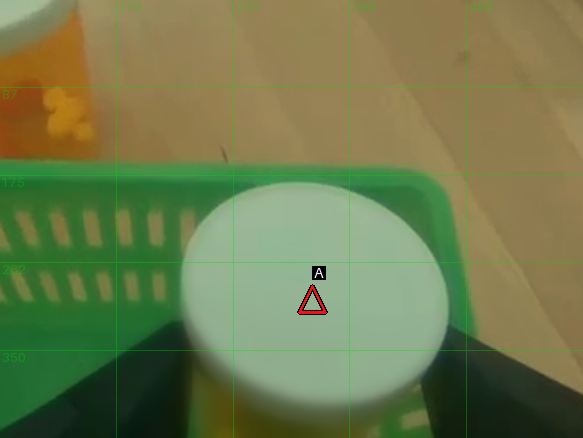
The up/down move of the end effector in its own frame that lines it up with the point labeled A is 2.0cm up.
